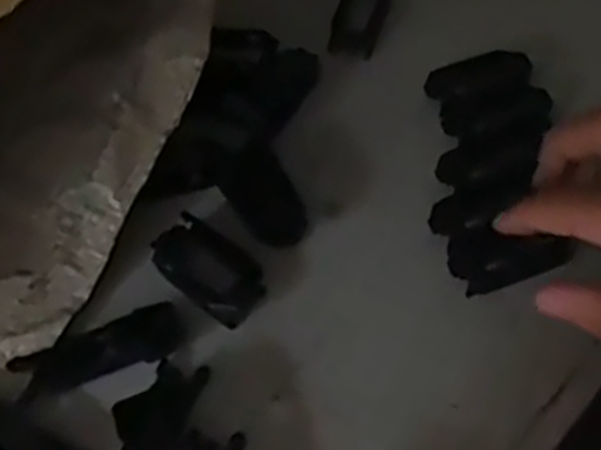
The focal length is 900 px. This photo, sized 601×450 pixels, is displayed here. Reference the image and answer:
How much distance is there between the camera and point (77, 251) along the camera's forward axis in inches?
15.35

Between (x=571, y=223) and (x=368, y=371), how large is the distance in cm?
10.1

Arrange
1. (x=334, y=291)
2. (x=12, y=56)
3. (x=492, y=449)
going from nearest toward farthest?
1. (x=492, y=449)
2. (x=334, y=291)
3. (x=12, y=56)

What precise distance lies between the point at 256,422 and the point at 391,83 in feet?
0.57

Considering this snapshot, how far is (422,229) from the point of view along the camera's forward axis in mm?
378

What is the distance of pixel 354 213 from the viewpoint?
38.8 centimetres

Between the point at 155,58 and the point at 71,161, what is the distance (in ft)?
0.19

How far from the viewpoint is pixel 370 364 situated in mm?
359

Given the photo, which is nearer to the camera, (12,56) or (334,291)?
(334,291)

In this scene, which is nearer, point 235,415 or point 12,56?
point 235,415

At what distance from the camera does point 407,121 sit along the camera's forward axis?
1.349ft

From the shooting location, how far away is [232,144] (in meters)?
0.41

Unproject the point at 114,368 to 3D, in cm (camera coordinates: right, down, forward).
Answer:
(-7.4, 5.7, 36.9)

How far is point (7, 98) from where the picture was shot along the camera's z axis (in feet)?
1.36

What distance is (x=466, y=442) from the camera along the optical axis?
338 mm

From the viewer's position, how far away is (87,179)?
39.5 centimetres

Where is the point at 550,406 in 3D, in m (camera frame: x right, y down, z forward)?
(0.095, 0.069, 0.337)

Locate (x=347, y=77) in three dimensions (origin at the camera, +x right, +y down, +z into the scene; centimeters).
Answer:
(2.3, -7.1, 43.1)

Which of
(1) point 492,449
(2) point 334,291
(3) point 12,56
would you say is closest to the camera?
(1) point 492,449

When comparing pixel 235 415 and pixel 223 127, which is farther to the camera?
pixel 223 127

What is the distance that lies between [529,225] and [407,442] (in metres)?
0.10

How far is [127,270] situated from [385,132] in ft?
0.42

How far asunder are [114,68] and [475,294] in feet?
0.60
